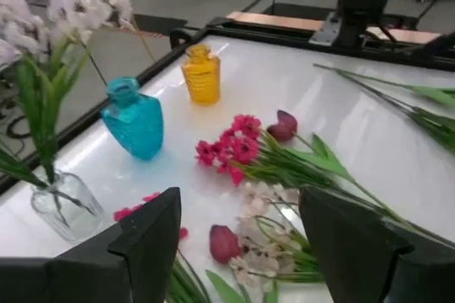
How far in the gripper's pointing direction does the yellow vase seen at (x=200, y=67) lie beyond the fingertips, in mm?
433 millimetres
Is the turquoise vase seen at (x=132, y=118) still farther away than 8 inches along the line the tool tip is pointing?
yes
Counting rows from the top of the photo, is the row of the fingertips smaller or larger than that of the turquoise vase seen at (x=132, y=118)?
larger
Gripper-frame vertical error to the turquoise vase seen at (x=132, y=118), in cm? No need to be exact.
3 centimetres down
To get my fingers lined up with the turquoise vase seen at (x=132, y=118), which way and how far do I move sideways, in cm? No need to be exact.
13 centimetres left
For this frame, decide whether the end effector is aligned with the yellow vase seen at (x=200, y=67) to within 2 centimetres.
no
